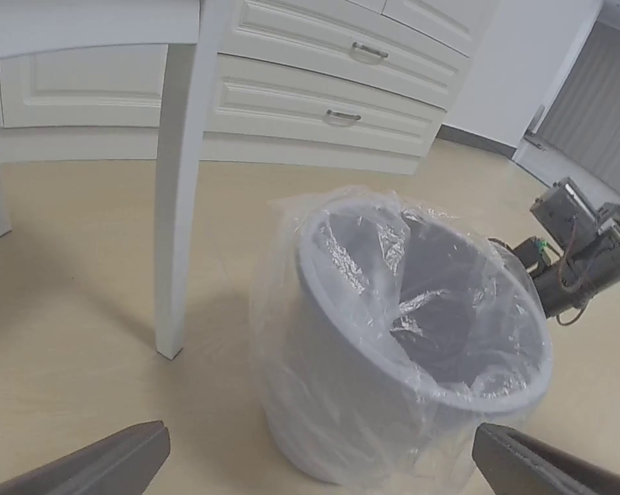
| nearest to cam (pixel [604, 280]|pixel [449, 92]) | pixel [604, 280] |
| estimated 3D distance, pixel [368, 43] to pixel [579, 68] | 621 cm |
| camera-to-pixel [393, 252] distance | 33 cm |
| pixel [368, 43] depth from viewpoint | 76 cm |
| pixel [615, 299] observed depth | 99 cm |
